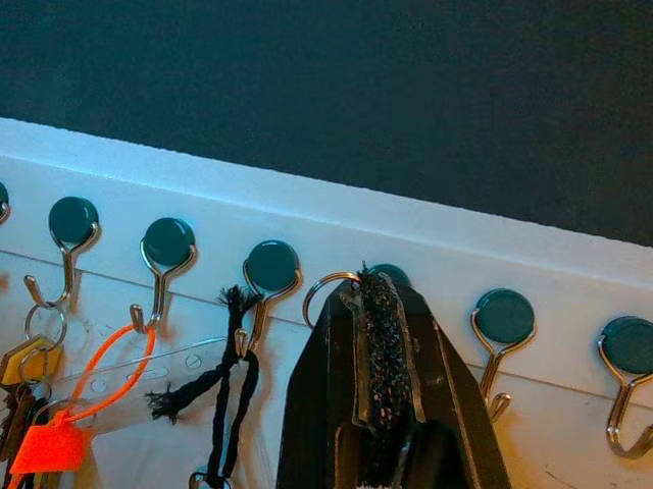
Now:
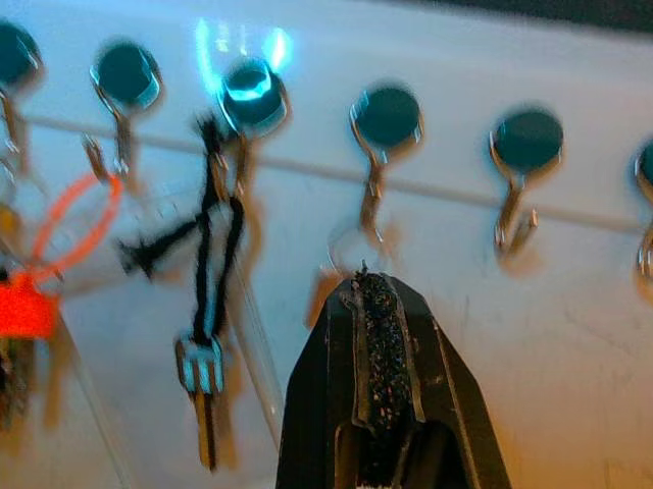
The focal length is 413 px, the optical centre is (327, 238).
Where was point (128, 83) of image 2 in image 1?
[167, 247]
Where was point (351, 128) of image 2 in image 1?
hidden
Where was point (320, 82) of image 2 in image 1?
[328, 256]
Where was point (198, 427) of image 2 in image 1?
out of view
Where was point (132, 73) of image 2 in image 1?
[171, 239]
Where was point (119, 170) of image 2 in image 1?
[154, 322]
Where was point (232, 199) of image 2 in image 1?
[248, 351]
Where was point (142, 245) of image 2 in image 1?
[168, 391]
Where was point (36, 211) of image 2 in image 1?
[80, 353]
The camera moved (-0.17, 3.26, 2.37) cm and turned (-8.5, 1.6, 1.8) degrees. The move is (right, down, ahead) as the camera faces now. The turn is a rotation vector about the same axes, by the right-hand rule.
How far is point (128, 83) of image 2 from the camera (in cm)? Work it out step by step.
Same point in image 1: (167, 247)
Lens distortion: small
Without the rotation = (167, 247) rotated by (8.5, -1.6, -1.8) degrees = (152, 191)
Parallax in y = 191 - 83 = 108 px
Pixels from centre = 191 - 238 = -47 px
Depth = (focal length · move down - pixels from centre · move ahead) / parallax = (413 · 3.26 - (-47) · 2.37) / 108 = (1346.38 - (-111.39)) / 108 = 1457.77 / 108 = 13.5 cm
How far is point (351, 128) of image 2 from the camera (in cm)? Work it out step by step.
Same point in image 1: hidden, so can't triangulate
Estimated depth ≈ 12.6 cm
